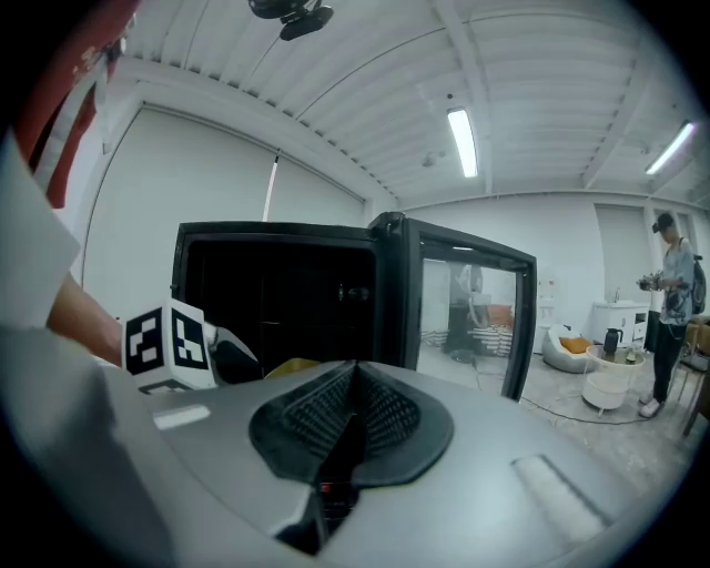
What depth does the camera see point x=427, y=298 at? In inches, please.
It's 9.3 inches away.
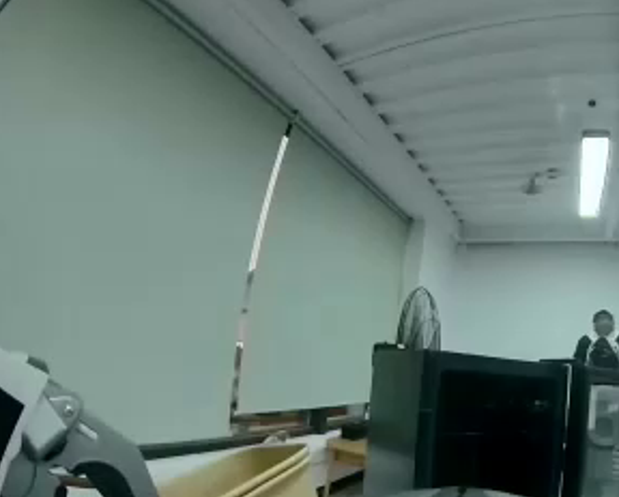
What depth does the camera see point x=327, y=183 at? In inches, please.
It's 105.2 inches away.
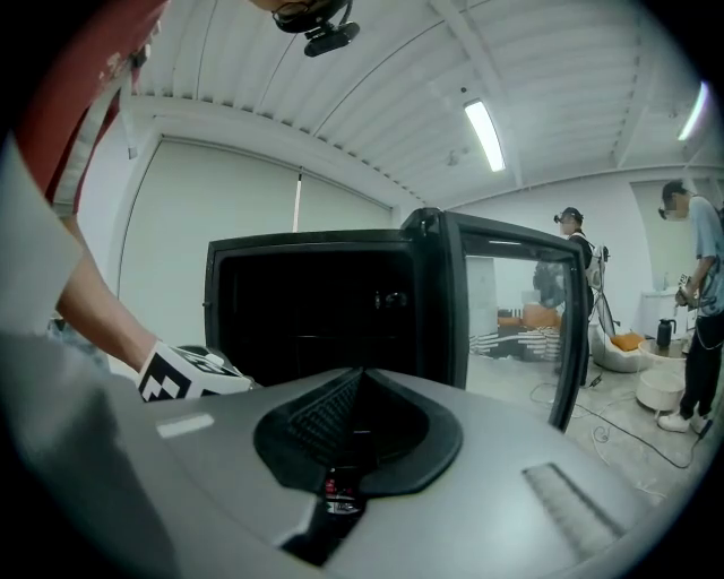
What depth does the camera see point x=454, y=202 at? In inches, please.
It's 116.9 inches away.
